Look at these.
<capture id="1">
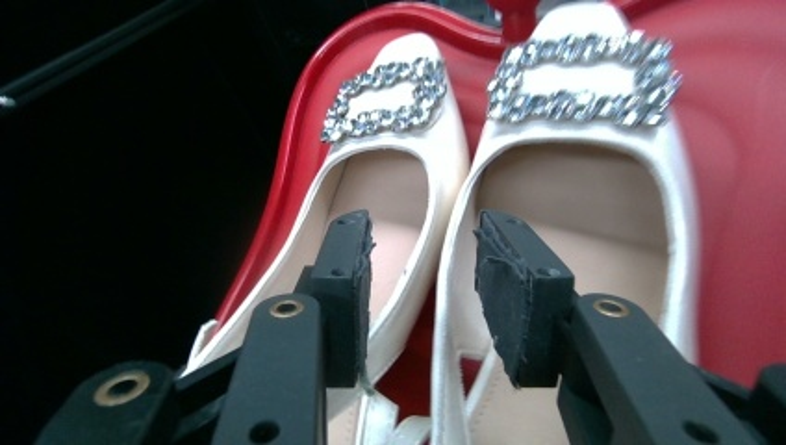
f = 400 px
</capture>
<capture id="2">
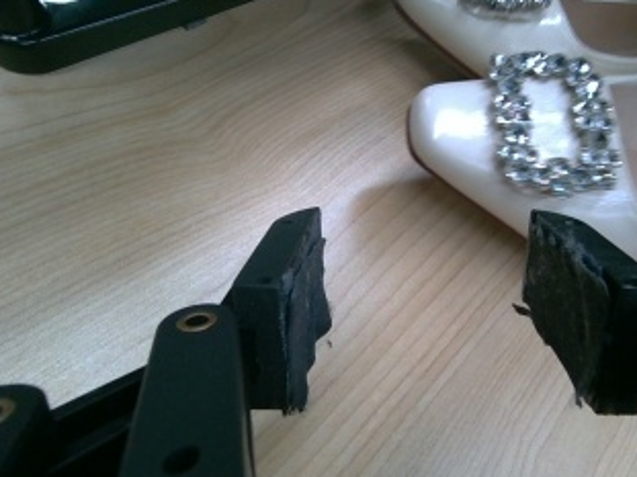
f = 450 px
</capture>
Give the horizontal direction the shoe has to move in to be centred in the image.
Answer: left
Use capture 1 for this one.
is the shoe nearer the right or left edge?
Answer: right
